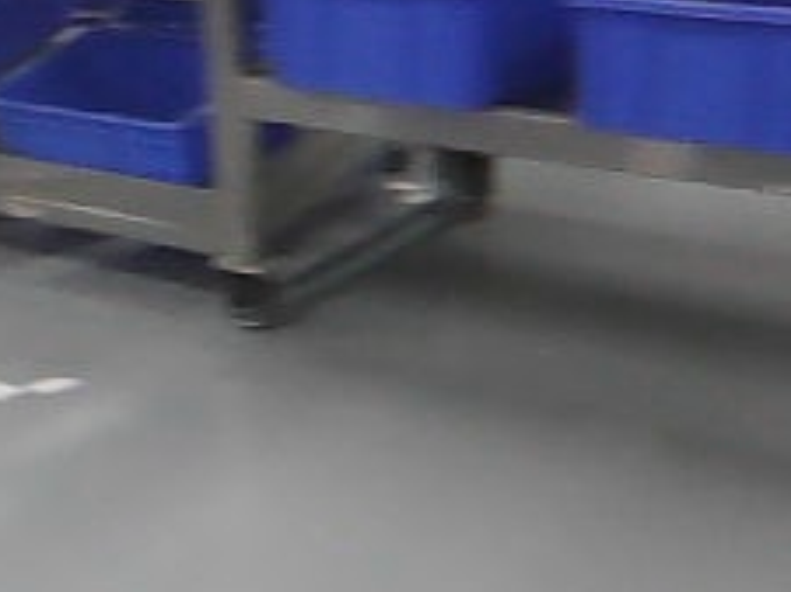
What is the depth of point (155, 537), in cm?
204.1
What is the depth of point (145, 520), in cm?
208.8
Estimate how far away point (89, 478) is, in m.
2.212
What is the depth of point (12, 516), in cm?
210.2
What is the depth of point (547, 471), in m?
2.121
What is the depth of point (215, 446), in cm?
230.8
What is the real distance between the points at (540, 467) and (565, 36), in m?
0.536
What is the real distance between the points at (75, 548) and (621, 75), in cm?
86.6
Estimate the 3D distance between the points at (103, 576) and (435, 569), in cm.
38.5
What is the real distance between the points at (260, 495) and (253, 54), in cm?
70.1
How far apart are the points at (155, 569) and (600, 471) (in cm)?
57.6
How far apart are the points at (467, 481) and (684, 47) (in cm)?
59.2
